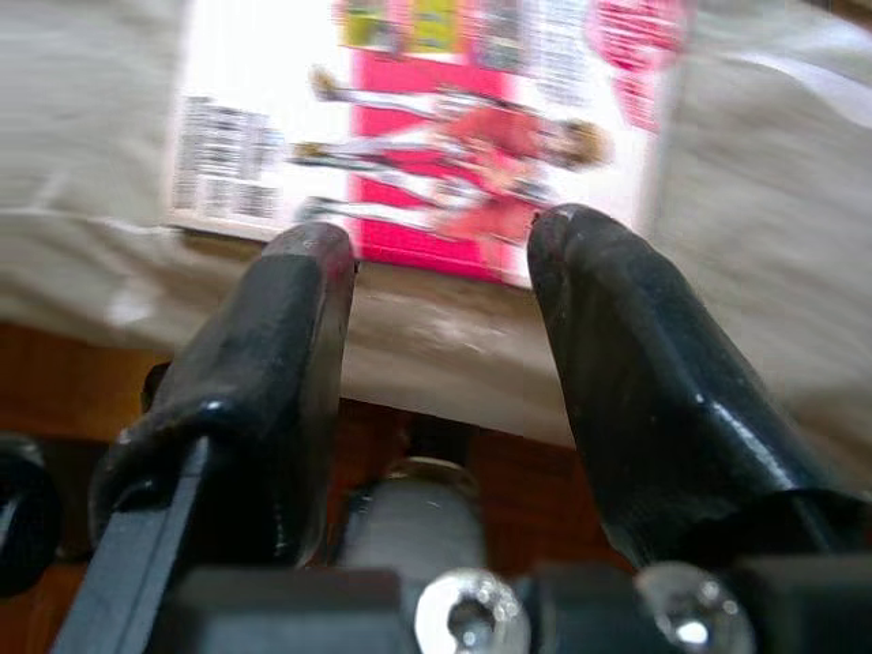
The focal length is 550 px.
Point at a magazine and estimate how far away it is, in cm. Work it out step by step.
Position in the image: (436, 123)
Endpoints: (168, 143), (658, 143)
Apparent size = 658 - 168 = 490 px
Actual size: about 21.4 cm
Distance from the camera = focal length * actual size / apparent size = 550 * 21.4 / 490 = 24.0 cm
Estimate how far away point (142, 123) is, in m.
0.247
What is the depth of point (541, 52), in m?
0.225
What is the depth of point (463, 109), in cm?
22.9
